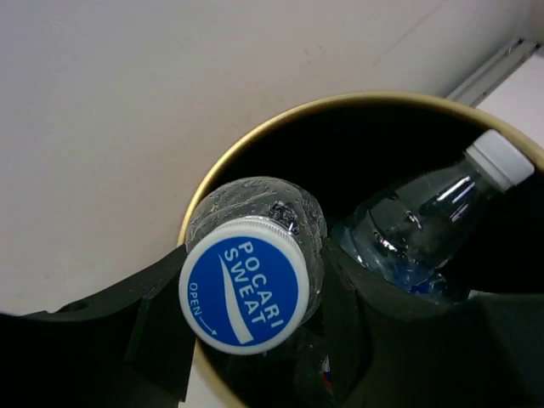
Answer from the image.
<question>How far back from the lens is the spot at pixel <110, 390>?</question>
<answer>Around 2.7 inches.</answer>
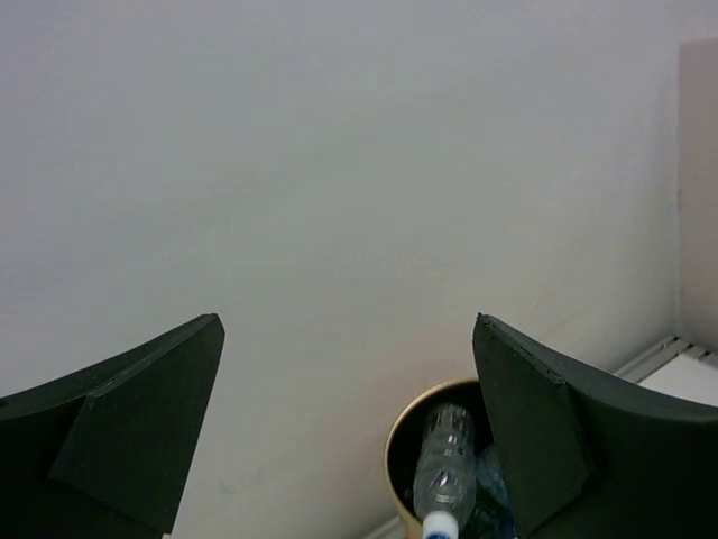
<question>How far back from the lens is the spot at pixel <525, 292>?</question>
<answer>Around 28.3 inches.</answer>
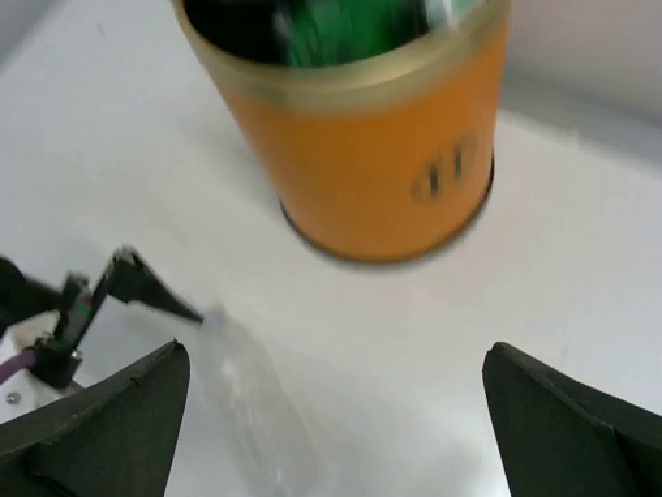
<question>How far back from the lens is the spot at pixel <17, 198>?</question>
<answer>Around 25.4 inches.</answer>
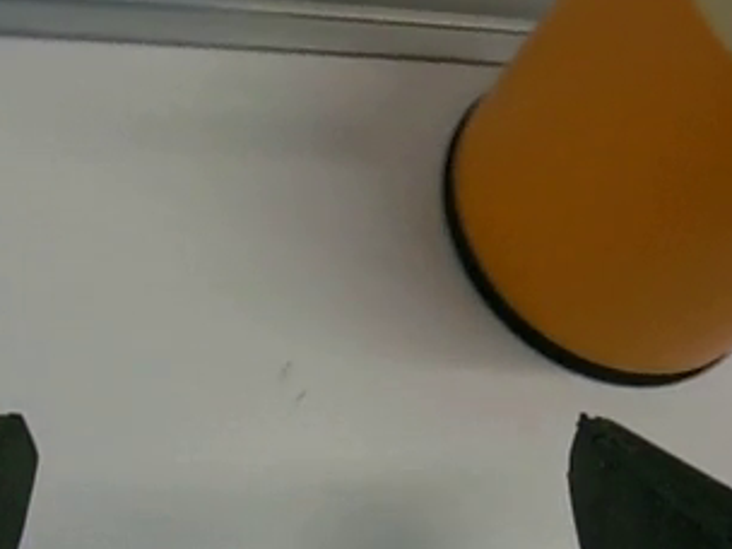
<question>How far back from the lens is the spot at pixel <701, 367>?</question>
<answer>Around 23.9 inches.</answer>
